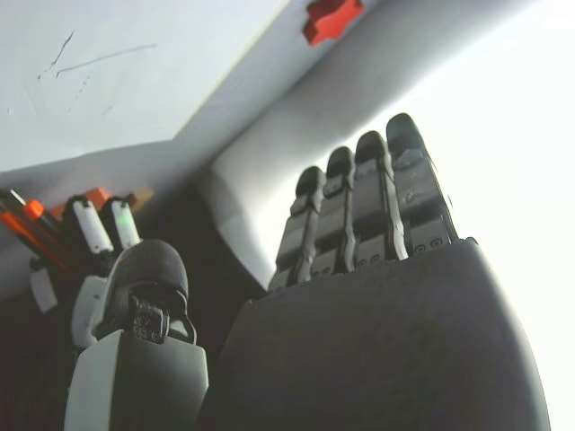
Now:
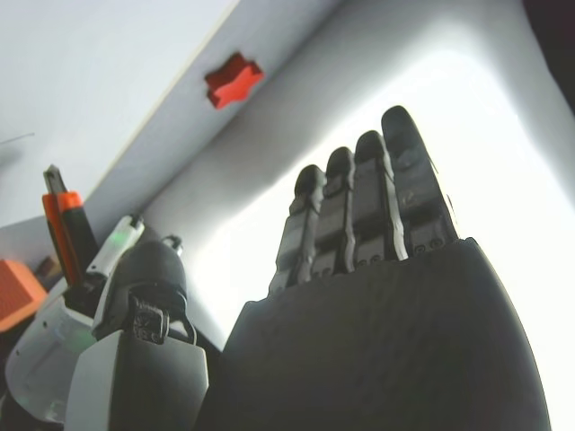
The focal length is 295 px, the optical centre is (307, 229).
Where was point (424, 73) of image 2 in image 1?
[539, 16]
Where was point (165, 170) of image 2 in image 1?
[244, 115]
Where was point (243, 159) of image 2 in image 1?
[320, 108]
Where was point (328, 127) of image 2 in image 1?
[418, 75]
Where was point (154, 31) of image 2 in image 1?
out of view
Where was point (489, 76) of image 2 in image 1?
out of view
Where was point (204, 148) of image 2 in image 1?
[281, 96]
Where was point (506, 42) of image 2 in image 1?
out of view
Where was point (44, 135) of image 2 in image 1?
[163, 49]
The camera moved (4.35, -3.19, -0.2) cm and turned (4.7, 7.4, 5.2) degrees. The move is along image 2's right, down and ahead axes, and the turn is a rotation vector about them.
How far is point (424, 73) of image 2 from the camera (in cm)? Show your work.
Same point in image 1: (539, 16)
Lens distortion: too large to triangulate
Depth ≈ 34.2 cm
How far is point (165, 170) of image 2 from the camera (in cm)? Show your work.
Same point in image 1: (244, 115)
Lens distortion: small
Corrected for the turn = (244, 115) rotated by (-4.7, -7.4, -5.2) degrees = (196, 146)
Disparity in x = 196 − 165 = 31 px
Pixels from centre = 196 − 307 = -111 px
Depth = (focal length × move right − pixels from centre × move ahead) / disparity = (295 × 4.35 − (-111) × (-0.2)) / 31 = (1283.25 − 22.2) / 31 = 1261.05 / 31 = 40.7 cm
